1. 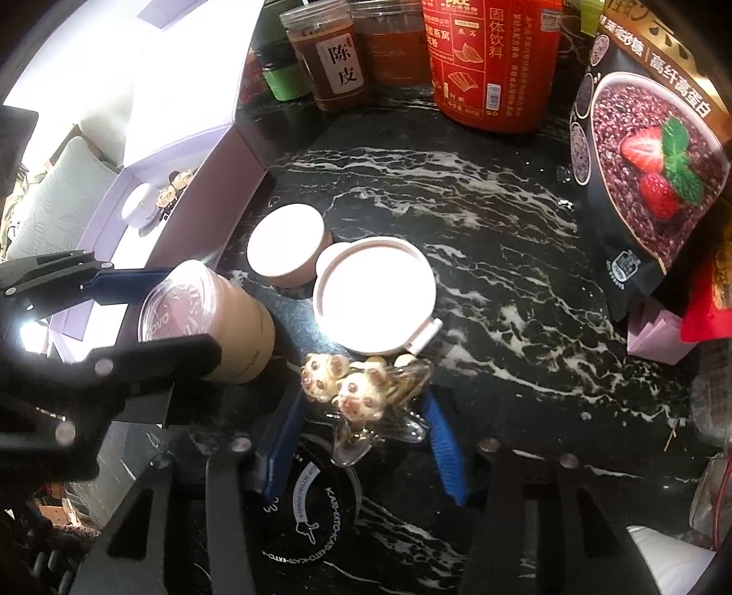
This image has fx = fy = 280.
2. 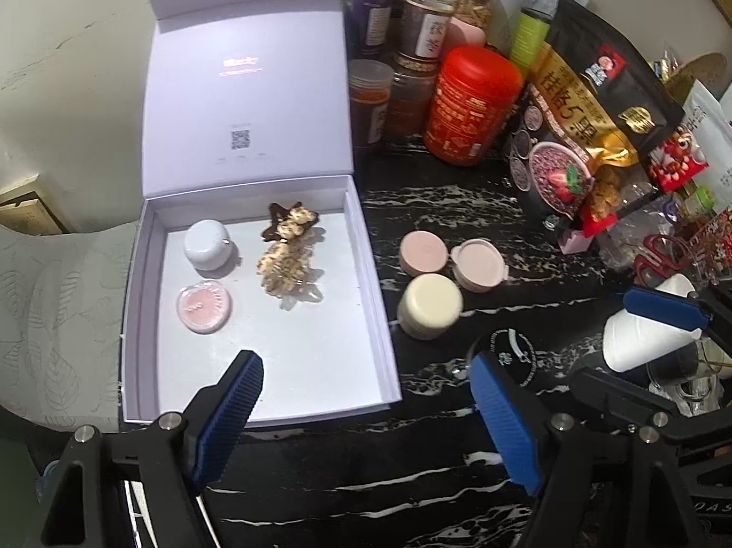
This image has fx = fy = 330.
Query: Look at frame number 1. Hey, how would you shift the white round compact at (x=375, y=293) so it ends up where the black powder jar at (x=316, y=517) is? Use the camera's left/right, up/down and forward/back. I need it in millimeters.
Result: Left: 25mm; down: 94mm; back: 38mm
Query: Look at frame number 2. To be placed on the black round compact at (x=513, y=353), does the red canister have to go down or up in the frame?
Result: Down
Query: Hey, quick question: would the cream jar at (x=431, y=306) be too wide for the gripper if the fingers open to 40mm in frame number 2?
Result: Yes
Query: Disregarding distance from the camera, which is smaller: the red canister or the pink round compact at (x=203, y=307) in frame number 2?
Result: The pink round compact
